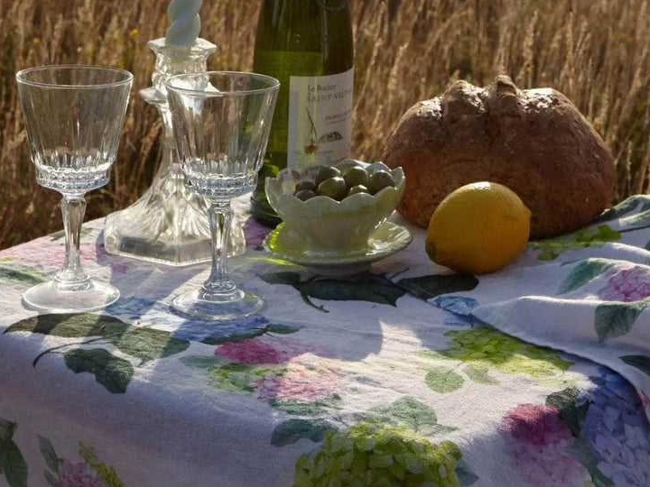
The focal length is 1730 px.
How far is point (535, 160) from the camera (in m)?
1.314
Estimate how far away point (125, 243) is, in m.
1.271
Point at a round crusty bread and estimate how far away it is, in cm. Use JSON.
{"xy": [505, 153], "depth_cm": 131.4}
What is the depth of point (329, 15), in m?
1.358
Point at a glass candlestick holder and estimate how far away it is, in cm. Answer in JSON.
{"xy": [170, 191], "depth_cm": 129.1}
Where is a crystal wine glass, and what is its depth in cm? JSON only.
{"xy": [221, 169], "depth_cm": 111.9}
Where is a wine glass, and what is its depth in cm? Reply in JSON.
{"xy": [73, 162], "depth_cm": 116.0}
